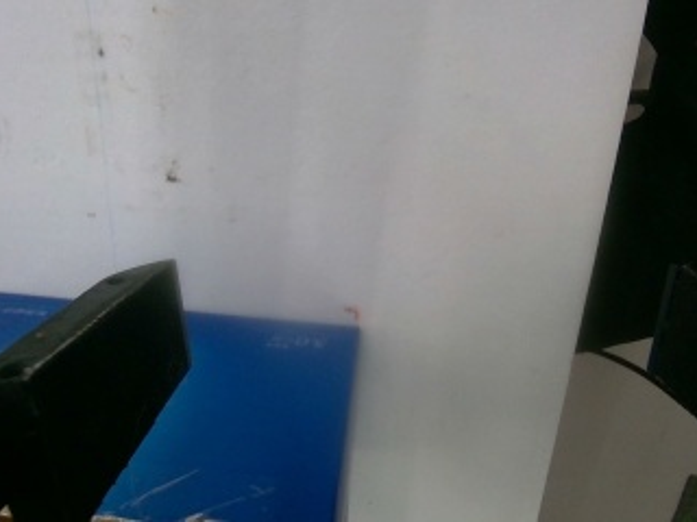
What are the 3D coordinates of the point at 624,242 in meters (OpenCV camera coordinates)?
(0.223, -0.015, 0.371)

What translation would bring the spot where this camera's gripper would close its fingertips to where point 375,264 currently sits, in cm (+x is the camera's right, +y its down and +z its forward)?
(0.1, -0.4, 17.6)

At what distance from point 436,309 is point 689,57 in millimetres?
279

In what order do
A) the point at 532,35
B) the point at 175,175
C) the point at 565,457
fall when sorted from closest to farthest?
the point at 532,35, the point at 175,175, the point at 565,457

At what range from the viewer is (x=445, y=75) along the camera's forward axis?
25.3cm

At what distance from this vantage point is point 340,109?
0.26 meters

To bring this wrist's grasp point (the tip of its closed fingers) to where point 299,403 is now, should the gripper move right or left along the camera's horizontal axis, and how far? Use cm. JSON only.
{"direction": "left", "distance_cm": 3.8}

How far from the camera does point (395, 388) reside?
31.3cm

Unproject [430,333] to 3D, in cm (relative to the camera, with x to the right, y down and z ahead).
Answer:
(5.2, 4.6, 29.9)

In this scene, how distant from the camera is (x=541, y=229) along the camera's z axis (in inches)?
10.79

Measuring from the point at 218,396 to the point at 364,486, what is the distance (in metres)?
0.17

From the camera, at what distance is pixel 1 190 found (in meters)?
0.29

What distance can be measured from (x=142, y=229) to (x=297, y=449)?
0.574 ft

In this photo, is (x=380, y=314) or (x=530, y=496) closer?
(x=380, y=314)

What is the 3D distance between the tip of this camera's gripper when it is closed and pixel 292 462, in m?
0.11

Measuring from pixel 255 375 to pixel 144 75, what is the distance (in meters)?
0.18

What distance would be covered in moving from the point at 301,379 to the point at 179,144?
0.15 m

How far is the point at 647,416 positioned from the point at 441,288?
96.1 centimetres

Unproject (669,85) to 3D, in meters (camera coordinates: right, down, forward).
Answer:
(0.251, -0.137, 0.355)

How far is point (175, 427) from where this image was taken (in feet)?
0.64

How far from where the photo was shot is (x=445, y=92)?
10.07 inches

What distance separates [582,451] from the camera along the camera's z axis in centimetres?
102.8

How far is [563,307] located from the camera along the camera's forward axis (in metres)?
0.29

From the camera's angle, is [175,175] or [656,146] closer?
[175,175]

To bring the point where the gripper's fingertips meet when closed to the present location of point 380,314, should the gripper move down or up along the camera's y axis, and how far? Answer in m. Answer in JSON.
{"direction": "down", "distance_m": 0.027}

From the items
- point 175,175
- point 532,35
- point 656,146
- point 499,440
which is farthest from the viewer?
point 656,146

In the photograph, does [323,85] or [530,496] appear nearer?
[323,85]
